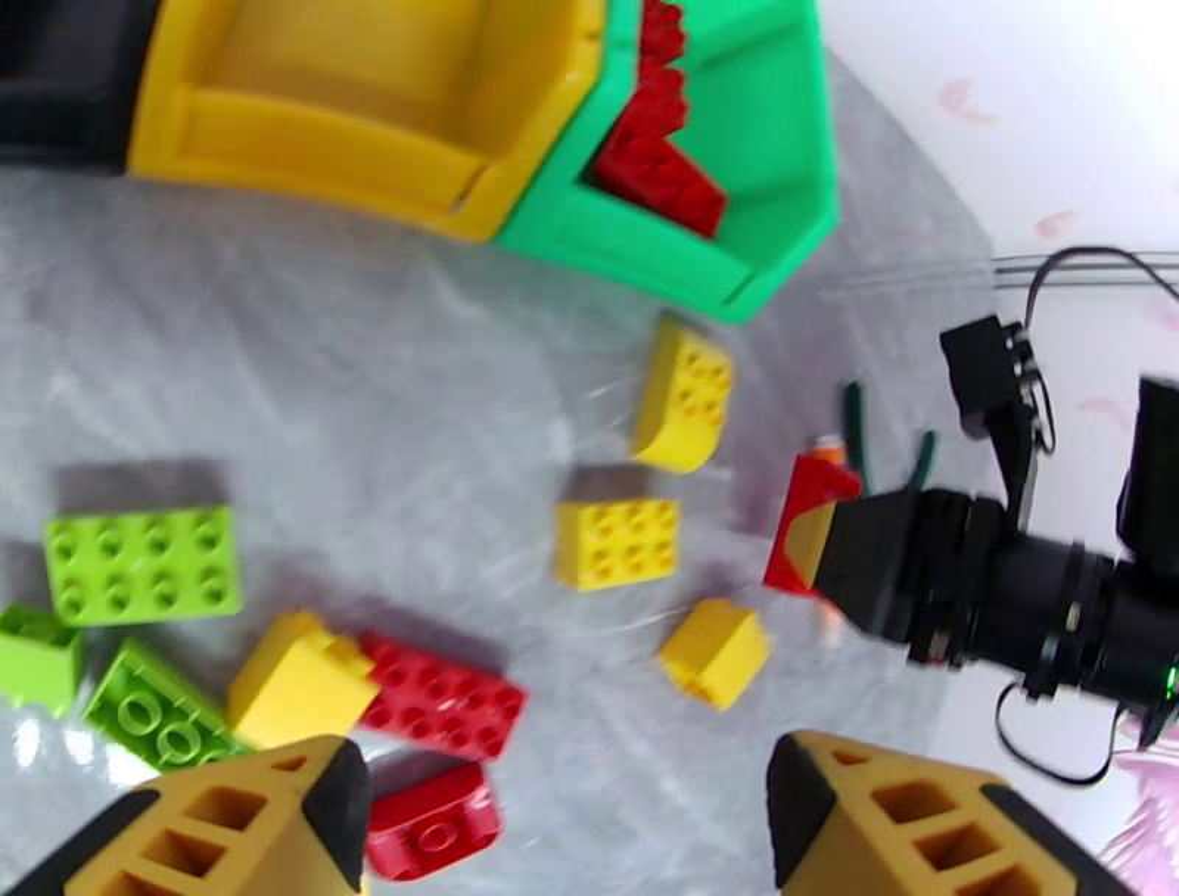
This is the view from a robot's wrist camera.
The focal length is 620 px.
Question: The yellow brick at column 690, row 380 width? Tell me briefly.
Answer: About 3.6 cm across.

Question: How long is the yellow brick at column 690, row 380? Answer in a sentence.
Answer: I make the yellow brick at column 690, row 380 about 5.8 cm.

Question: I want to know how far the yellow plastic bin at column 419, row 114 is from the camera. Tell me briefly.
Answer: Looks like 19.6 cm.

